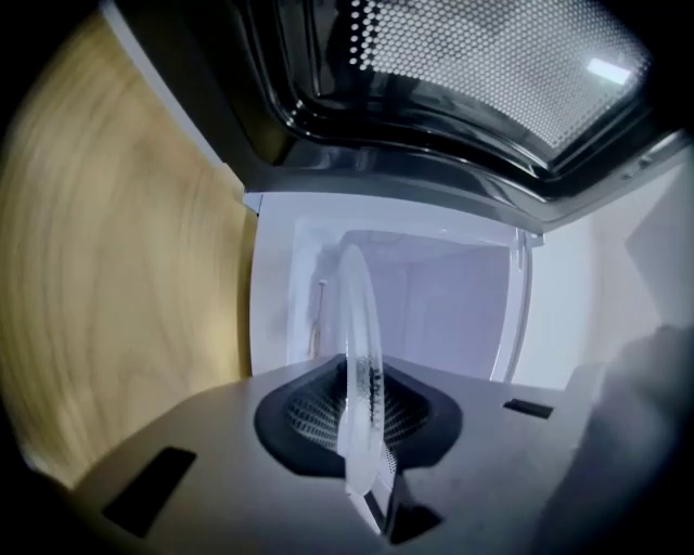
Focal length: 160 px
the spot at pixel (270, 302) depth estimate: 4.3 inches
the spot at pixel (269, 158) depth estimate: 2.6 inches
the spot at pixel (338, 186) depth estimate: 3.5 inches
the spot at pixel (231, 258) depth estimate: 4.2 inches
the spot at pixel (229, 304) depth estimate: 4.2 inches
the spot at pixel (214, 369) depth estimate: 3.5 inches
